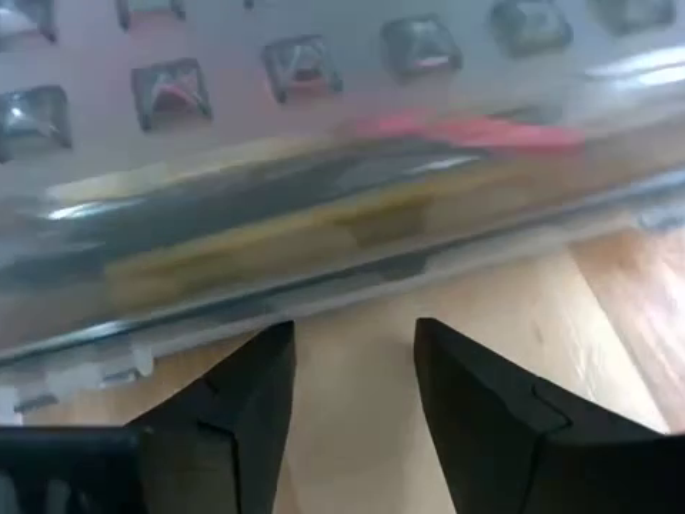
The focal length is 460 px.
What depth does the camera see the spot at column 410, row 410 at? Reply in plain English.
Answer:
The camera is separated from the spot at column 410, row 410 by 4.3 inches.
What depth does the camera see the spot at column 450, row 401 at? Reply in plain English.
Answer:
The camera is separated from the spot at column 450, row 401 by 3.3 inches.
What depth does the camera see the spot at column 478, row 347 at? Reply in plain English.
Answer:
The camera is separated from the spot at column 478, row 347 by 3.5 inches.
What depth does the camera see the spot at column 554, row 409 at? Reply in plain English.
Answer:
The camera is separated from the spot at column 554, row 409 by 2.6 inches.
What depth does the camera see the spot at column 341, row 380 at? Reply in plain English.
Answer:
The camera is separated from the spot at column 341, row 380 by 4.4 inches.
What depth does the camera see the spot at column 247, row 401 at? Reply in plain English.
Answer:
The camera is separated from the spot at column 247, row 401 by 2.6 inches.
